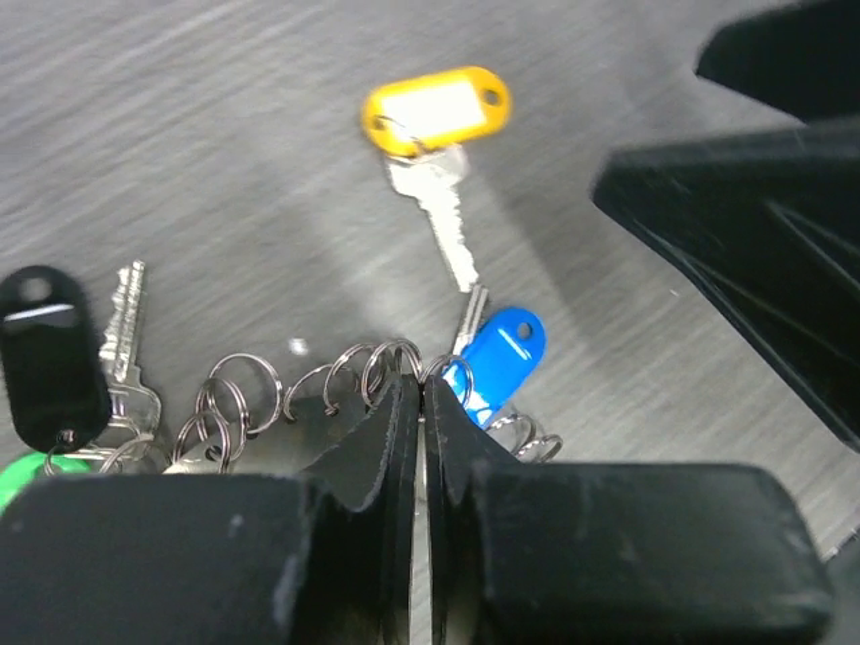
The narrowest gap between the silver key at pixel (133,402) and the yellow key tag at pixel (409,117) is 73 mm.
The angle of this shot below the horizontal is 74°.
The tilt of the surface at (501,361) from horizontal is 3°.
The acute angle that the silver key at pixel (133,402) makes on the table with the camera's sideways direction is 84°.
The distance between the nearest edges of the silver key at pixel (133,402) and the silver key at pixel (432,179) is 73 mm.
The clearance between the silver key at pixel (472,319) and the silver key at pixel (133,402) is 85 mm.
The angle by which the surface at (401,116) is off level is 2°.
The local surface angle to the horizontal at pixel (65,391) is 2°.
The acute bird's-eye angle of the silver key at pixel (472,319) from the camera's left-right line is 67°.
